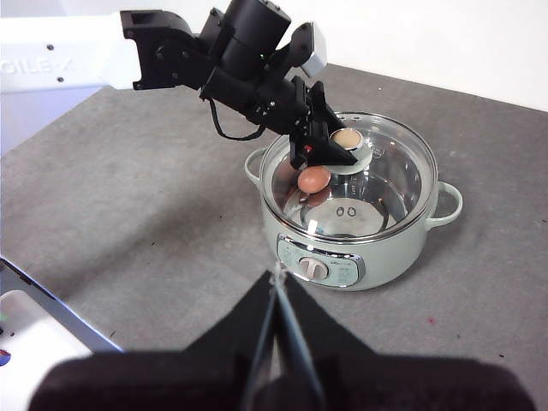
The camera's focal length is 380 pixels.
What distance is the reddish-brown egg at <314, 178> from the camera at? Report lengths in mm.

598

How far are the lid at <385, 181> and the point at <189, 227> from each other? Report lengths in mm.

339

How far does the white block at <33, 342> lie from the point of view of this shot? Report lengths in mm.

564

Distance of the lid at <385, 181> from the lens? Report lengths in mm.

605

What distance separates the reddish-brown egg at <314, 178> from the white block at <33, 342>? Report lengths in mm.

479

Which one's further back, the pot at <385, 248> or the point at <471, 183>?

point at <471, 183>

